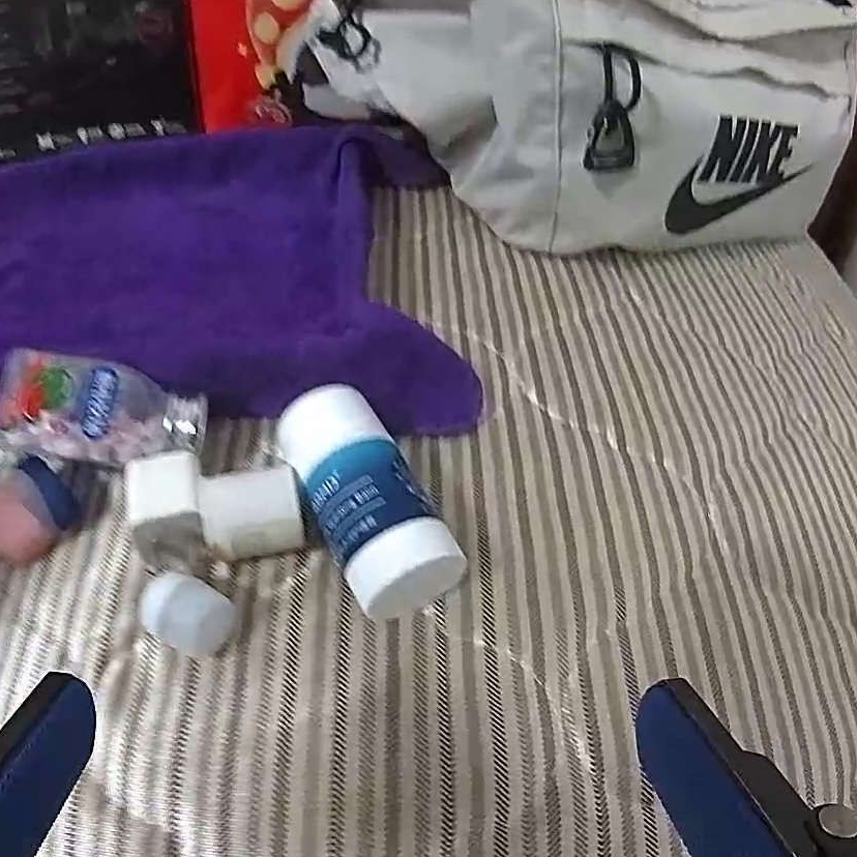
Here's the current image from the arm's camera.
1. Depth of the purple towel near x=207, y=266 from the viewer in centimeters?
Around 31.1 centimetres.
2. Tell me the width of the blue label near x=362, y=490 in the real world. [centimeters]
Around 3.3 centimetres.
3. Give me the range from the camera to the blue label near x=362, y=490. [centimeters]
Around 19.6 centimetres.
